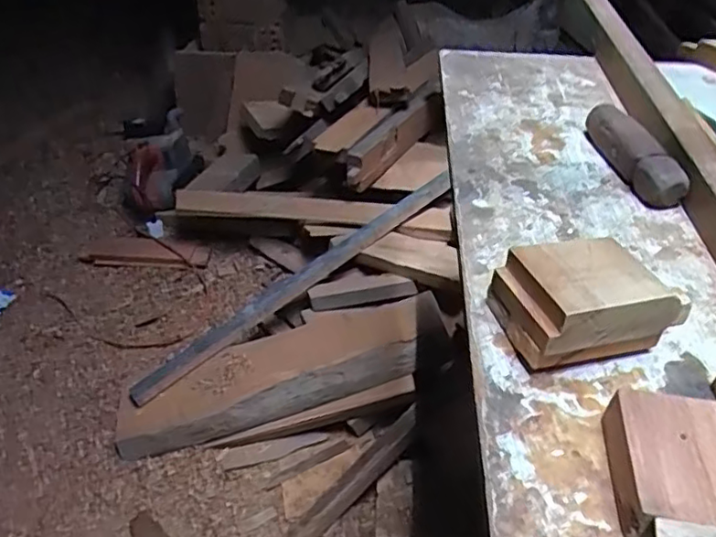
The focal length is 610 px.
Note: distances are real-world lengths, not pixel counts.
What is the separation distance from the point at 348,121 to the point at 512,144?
0.968 meters

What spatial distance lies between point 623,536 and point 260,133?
1.592 m

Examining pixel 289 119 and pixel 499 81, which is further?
pixel 289 119

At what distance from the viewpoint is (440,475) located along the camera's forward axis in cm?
111.8

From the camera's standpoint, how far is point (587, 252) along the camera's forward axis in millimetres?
467

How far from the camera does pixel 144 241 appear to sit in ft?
5.496

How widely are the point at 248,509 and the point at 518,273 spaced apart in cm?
86.0

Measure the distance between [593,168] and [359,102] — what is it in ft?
3.525

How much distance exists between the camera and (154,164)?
1.680 meters

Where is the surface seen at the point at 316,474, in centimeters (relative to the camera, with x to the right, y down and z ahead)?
(-8.0, 40.2, 118.9)

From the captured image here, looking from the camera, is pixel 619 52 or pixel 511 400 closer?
pixel 511 400

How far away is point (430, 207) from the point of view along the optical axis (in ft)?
4.886

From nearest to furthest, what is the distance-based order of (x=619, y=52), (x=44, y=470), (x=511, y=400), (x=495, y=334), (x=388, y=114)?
(x=511, y=400)
(x=495, y=334)
(x=619, y=52)
(x=44, y=470)
(x=388, y=114)

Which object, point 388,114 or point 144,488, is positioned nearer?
point 144,488

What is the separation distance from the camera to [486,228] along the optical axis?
58.8 centimetres

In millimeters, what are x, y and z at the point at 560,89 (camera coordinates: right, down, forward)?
(273, -242, 823)

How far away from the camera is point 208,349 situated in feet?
4.221

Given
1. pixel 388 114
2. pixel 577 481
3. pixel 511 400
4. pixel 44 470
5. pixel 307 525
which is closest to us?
pixel 577 481

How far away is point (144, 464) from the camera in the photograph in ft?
3.861

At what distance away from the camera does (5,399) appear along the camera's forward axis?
1301 millimetres

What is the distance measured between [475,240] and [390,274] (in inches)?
31.18

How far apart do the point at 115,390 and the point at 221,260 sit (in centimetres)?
45.5

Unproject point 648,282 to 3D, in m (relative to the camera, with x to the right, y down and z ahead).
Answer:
(0.210, 0.010, 0.441)
